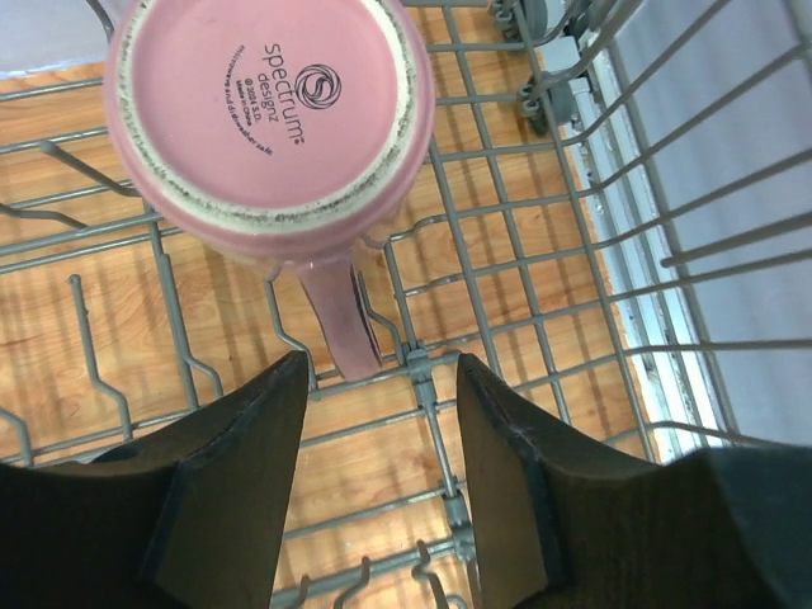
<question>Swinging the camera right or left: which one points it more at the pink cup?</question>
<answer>left</answer>
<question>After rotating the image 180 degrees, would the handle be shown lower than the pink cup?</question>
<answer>no</answer>
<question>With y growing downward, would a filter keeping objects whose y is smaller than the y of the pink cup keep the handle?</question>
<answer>no</answer>
